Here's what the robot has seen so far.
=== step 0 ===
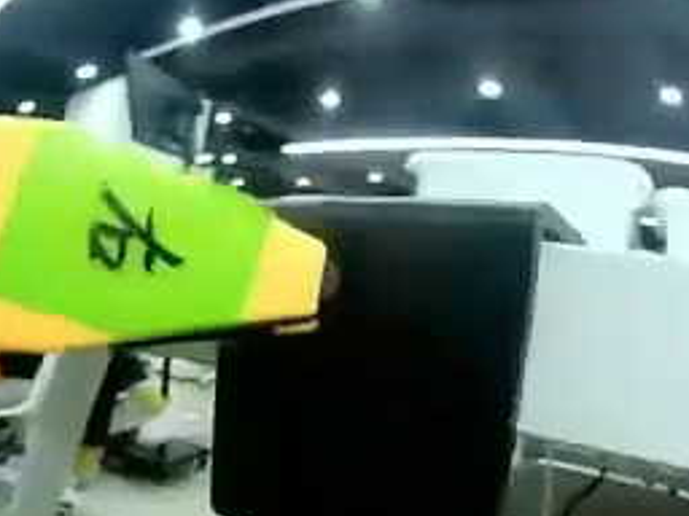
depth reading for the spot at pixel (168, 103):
2144 millimeters
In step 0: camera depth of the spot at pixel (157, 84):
2086 millimeters
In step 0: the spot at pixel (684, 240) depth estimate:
793 millimeters
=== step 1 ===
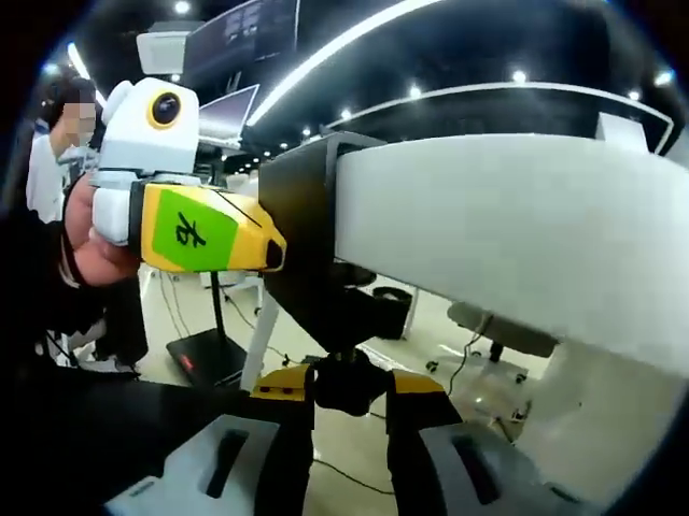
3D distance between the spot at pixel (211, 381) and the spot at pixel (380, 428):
677 millimeters
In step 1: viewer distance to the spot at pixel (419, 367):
1076 millimeters
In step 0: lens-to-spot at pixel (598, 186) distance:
866 millimeters
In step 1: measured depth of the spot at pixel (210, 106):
591 millimeters
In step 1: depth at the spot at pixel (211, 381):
670 millimeters
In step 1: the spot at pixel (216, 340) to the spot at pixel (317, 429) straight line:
657 millimeters
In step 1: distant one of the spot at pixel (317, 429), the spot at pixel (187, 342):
the spot at pixel (187, 342)
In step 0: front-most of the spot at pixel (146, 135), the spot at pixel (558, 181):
the spot at pixel (558, 181)
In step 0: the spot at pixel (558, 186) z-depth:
903 millimeters
